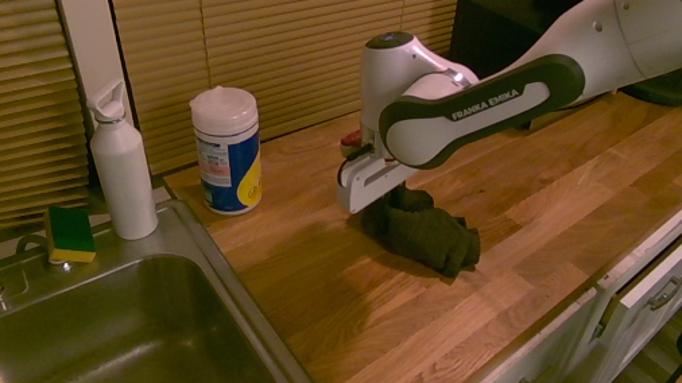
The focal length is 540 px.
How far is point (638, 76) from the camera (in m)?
0.581
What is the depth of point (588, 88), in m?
0.582
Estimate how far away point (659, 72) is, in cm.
57.5
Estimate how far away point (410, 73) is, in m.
0.739
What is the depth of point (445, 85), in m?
0.696
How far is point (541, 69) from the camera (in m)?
0.575
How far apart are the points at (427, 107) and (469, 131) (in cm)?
5.7
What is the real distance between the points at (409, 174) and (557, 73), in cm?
36.7
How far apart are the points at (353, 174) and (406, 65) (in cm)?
17.7
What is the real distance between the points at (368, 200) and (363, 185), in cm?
3.5
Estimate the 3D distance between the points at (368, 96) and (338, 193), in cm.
15.9
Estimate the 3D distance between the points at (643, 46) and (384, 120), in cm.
30.1
